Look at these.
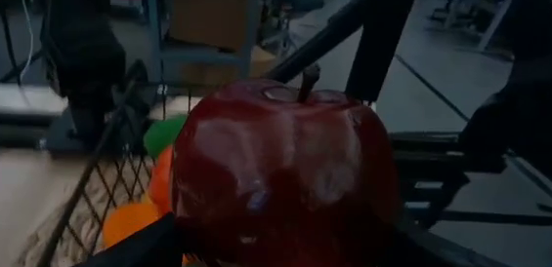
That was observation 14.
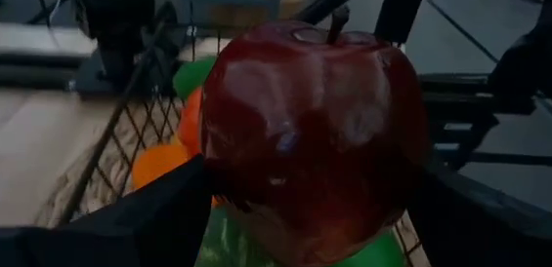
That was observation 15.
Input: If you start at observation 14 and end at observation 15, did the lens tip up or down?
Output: down
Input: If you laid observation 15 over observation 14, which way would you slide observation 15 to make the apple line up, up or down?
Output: down
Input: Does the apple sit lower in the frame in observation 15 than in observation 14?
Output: no
